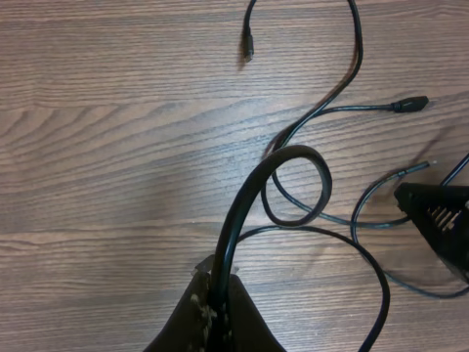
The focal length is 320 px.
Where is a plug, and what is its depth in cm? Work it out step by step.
Pixel: (412, 104)
Edge pixels: (392, 106), (427, 103)
Apparent span = √((427 − 392)² + (106 − 103)²) = 35 px
Real span ≈ 4.0 cm
Depth = focal length × real span ÷ apparent span = 320 × 4.0 ÷ 35 = 36.6 cm
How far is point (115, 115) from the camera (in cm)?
32.3
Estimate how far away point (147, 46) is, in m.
0.325
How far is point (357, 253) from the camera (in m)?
0.339
